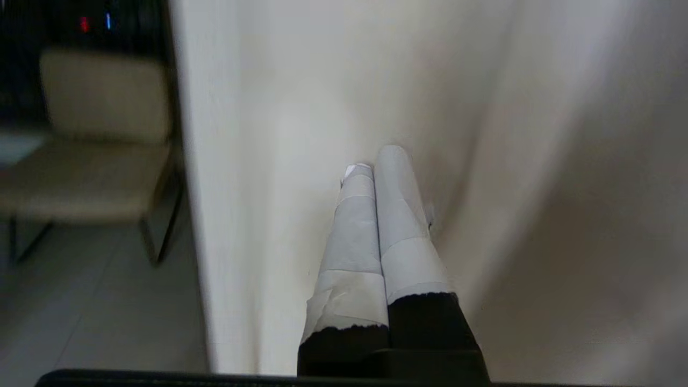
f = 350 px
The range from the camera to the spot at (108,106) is 167.8cm.
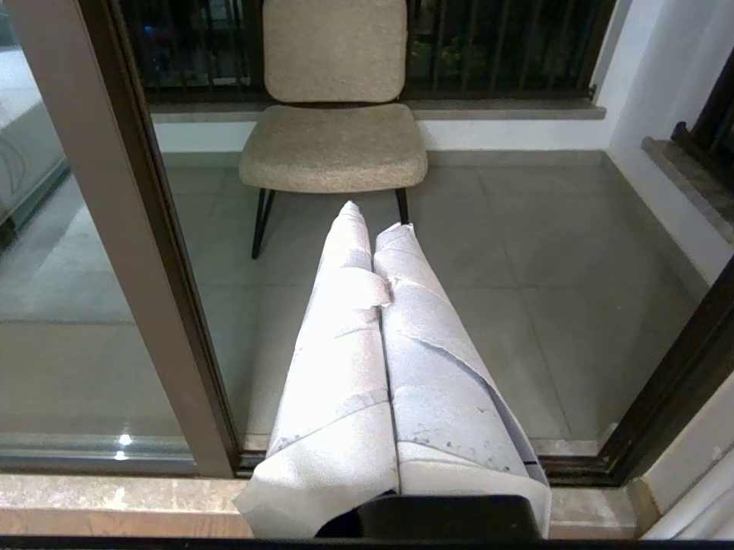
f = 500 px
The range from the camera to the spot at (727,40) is 162.2cm.
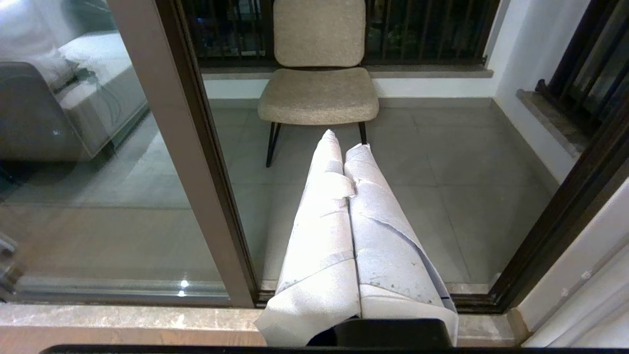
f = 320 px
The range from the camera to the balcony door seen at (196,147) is 69.6cm.
